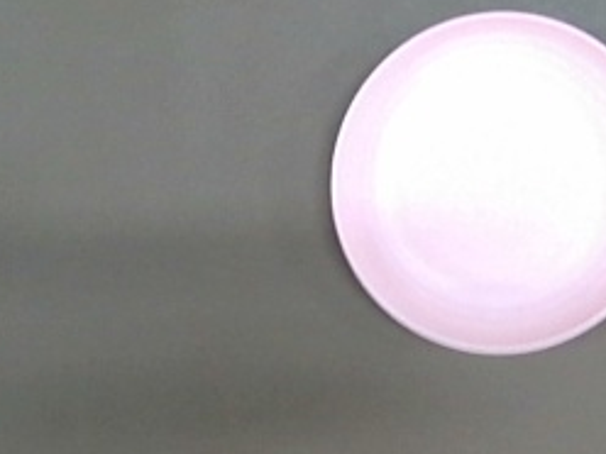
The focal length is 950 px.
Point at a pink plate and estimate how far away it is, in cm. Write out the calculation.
Location: (497, 184)
Opposite edges: (500, 13), (500, 355)
Apparent span = 355 - 13 = 342 px
Real span ≈ 20.0 cm
Distance = focal length · real span / apparent span = 950 · 20.0 / 342 = 55.6 cm
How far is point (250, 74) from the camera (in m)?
0.561
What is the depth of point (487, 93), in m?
0.555
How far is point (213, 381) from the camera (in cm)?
59.9
